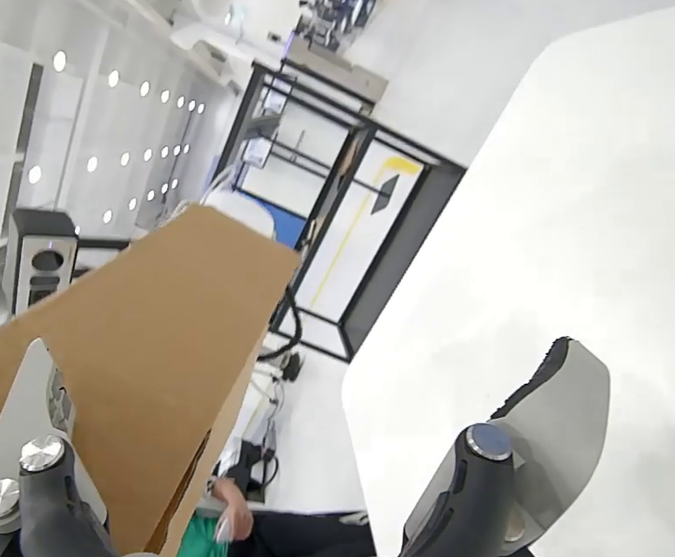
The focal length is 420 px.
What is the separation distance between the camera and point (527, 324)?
1.360ft

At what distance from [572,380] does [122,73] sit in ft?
21.579

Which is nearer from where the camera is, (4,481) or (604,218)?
(4,481)

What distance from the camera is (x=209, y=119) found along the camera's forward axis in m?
6.237

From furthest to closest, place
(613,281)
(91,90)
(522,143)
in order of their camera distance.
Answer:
(91,90), (522,143), (613,281)

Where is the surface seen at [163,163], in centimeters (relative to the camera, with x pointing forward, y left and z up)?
(619.3, 278.4, 173.4)

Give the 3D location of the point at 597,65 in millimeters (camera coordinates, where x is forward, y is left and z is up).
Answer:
(472, -261, 216)

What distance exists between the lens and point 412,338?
61.0 centimetres

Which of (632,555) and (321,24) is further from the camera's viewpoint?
(321,24)

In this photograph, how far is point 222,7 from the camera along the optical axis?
5.463 meters

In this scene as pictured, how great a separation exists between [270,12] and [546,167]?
5.937 meters

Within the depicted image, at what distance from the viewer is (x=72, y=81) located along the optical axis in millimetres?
4604

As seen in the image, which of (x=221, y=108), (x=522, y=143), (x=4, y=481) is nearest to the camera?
(x=4, y=481)

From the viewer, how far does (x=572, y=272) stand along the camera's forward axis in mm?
389

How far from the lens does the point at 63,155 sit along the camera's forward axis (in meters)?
4.792

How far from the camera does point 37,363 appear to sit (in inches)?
4.03

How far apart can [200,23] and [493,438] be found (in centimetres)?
656.5

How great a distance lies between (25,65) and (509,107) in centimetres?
523.7

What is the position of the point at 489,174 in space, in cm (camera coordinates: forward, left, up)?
(58.9, -18.7, 13.2)

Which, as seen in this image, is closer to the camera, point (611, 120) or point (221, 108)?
point (611, 120)

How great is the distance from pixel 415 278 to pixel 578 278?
309 millimetres

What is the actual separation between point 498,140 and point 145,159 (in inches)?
259.08

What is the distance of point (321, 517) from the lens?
1131mm
